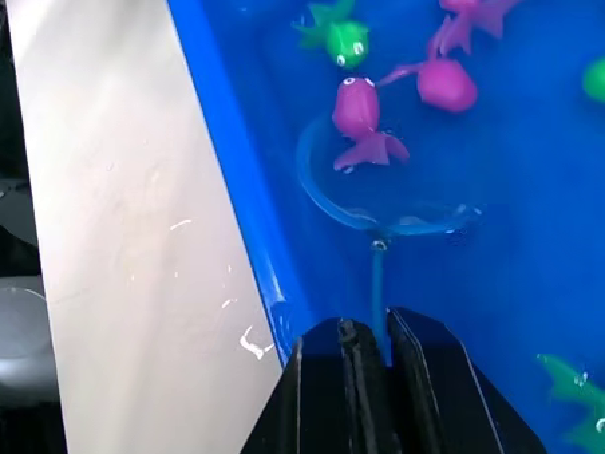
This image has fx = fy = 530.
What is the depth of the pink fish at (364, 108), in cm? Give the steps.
Physical size ≈ 3.1 cm
Opposite edges: (361, 77), (371, 163)
Size in the image = √((371 − 361)² + (163 − 77)²) = 87 px
Distance from the camera = focal length × physical size ÷ size in the image = 530 × 3.1 ÷ 87 = 18.9 cm
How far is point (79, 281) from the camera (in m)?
0.27
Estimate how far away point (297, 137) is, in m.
0.20
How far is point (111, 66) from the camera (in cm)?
30.7
